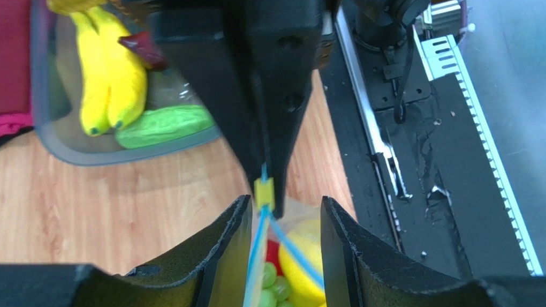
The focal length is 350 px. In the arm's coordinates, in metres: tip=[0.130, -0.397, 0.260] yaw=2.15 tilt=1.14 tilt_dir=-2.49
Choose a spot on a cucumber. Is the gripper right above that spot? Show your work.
Cucumber: pixel (162, 125)
Where the gripper would land: (320, 237)
Error right in the image: about -0.172 m
Error up in the image: about 0.119 m
Image right, in the arm's axes = (cos(yaw), sin(yaw)) = (cos(2.15), sin(2.15)) = (-0.547, 0.837)
Image up, in the arm's axes = (-sin(yaw), cos(yaw)) = (-0.837, -0.547)
Move = error right * image right + error up * image up = -0.172 * (-0.547, 0.837) + 0.119 * (-0.837, -0.547) = (-0.006, -0.209) m
Target = tip + move = (0.130, -0.397) + (-0.006, -0.209) = (0.124, -0.606) m
Distance to move = sqrt((-0.006)^2 + (-0.209)^2) = 0.209 m
Lined up (within 0.02 m)? 0.209 >= 0.02, so no
